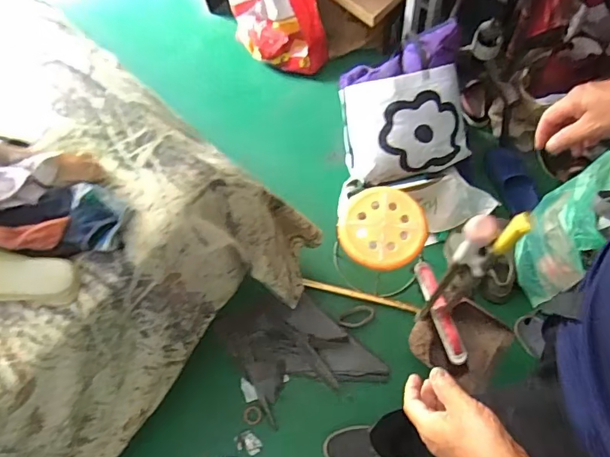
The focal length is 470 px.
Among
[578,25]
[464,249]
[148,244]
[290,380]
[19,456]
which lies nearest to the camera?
[464,249]

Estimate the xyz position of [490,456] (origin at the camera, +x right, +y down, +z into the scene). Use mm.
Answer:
(170, 208, 398)

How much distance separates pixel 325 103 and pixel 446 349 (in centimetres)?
108.8

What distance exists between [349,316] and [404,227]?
1.137ft

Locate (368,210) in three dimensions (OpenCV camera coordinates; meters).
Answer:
(0.179, -0.049, 1.273)

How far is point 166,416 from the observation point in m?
1.420

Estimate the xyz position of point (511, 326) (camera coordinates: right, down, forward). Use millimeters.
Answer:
(630, 299, 1343)

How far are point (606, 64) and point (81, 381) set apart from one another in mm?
1655

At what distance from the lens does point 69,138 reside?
87.6cm

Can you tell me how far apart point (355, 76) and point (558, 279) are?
0.854 metres

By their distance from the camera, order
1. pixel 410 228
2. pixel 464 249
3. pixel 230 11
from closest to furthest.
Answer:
pixel 464 249 → pixel 410 228 → pixel 230 11

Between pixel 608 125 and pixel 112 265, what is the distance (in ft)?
2.464

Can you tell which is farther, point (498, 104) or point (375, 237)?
point (498, 104)

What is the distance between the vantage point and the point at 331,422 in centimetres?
131.5

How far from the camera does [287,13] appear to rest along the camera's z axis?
1647 mm

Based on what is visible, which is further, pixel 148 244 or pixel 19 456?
pixel 19 456

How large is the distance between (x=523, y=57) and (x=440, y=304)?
1.004m

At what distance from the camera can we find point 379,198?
4.192 feet

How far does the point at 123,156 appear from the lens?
87.1 cm

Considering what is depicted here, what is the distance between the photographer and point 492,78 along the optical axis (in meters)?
1.604

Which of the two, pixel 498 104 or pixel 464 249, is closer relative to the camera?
pixel 464 249

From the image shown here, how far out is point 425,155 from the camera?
1375 mm

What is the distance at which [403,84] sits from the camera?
128.5 cm
